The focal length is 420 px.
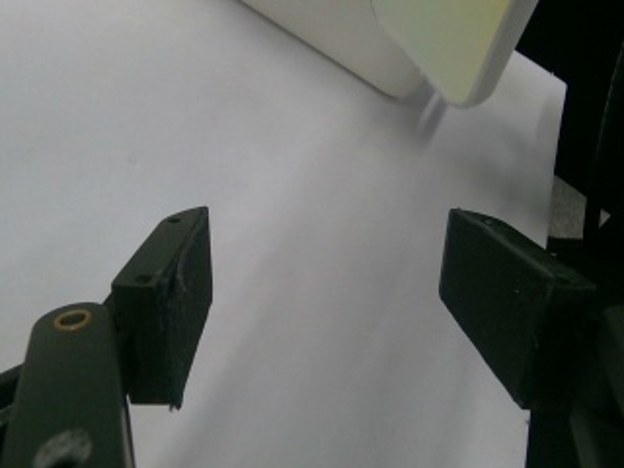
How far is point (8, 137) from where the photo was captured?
19.9 cm

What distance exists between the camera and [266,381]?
0.186m

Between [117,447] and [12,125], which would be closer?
[117,447]

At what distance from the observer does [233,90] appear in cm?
27.7

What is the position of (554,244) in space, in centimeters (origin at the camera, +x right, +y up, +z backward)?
(18.1, -0.8, -32.8)

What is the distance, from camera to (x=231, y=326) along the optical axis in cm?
19.2

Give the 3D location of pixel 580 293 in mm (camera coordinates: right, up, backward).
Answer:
(44, -10, -72)

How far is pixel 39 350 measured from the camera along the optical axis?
0.196 feet

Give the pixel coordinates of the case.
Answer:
(457, 38)

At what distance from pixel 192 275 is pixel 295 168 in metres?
0.181

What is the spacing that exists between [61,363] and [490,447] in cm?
21.4

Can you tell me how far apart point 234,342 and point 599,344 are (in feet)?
0.486

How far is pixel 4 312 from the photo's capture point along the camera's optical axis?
159mm

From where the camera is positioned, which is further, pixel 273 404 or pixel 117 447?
pixel 273 404

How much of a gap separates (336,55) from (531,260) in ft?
0.945

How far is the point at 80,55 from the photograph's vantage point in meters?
0.244

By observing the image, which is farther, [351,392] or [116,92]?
[116,92]

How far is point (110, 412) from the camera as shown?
0.049m
